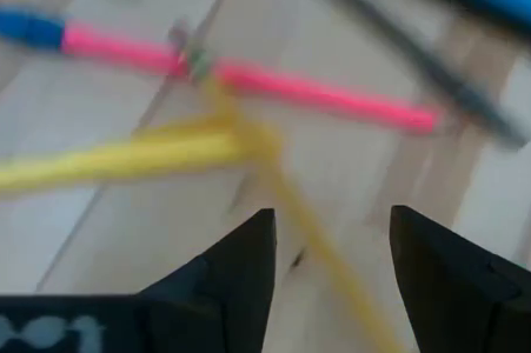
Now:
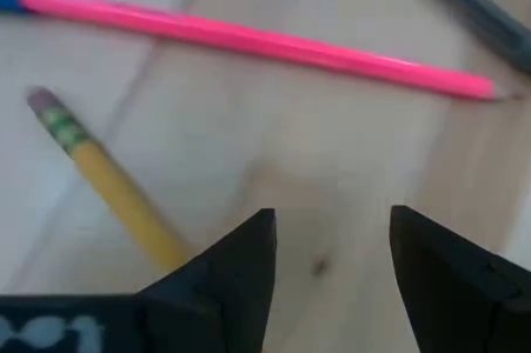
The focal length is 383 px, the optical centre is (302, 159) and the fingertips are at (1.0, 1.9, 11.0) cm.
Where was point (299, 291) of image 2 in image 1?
[280, 291]
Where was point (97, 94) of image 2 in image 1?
[116, 123]
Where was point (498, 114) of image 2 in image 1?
[440, 143]
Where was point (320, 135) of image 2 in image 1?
[299, 157]
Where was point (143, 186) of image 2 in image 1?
[153, 199]
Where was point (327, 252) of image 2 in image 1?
[301, 255]
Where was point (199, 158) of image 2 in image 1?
[201, 175]
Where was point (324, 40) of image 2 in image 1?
[303, 79]
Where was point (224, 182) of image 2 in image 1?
[220, 194]
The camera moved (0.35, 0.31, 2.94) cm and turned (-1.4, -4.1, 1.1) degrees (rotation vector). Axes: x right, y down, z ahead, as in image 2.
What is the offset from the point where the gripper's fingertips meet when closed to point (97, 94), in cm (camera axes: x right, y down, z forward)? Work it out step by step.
In image 1: (116, 123)
Lens distortion: small
With the camera's turn undone = (116, 123) rotated by (1.4, 4.1, -1.1) degrees = (148, 118)
Shift in x = 148 - 97 = 51 px
Pixels from centre = 148 - 302 = -154 px
Depth = (focal length × move right - pixels from centre × move ahead) / shift = (383 × 0.35 - (-154) × 2.94) / 51 = (134.05 - (-452.76)) / 51 = 586.81 / 51 = 11.5 cm
Right of the camera = (x - centre x) × depth / focal length = (97 - 302) × 11.5 / 383 = -6.2 cm
Down from the camera = (y - centre y) × depth / focal length = (94 - 159) × 11.5 / 383 = -2.0 cm
Offset = (right, down, depth) - fingertips = (-6.2, -2.0, 11.5) - (1.0, 1.9, 11.0) = (-7.2, -3.9, 0.5) cm
If I closed now, would that point be between the fingertips? no
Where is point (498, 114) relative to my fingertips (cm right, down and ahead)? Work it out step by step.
In image 1: (440, 143)
Lens distortion: small
With the camera's turn undone = (440, 143) rotated by (1.4, 4.1, -1.1) degrees = (472, 130)
Shift in x = 472 - 498 = -26 px
Pixels from centre = 472 - 302 = 170 px
Depth = (focal length × move right - pixels from centre × move ahead) / shift = (383 × 0.35 - 170 × 2.94) / (-26) = (134.05 - 499.8) / (-26) = -365.75 / (-26) = 14.1 cm
Right of the camera = (x - centre x) × depth / focal length = (498 - 302) × 14.1 / 383 = 7.2 cm
Down from the camera = (y - centre y) × depth / focal length = (114 - 159) × 14.1 / 383 = -1.7 cm
Offset = (right, down, depth) - fingertips = (7.2, -1.7, 14.1) - (1.0, 1.9, 11.0) = (6.2, -3.6, 3.1) cm
If I closed now, would that point be between the fingertips? no
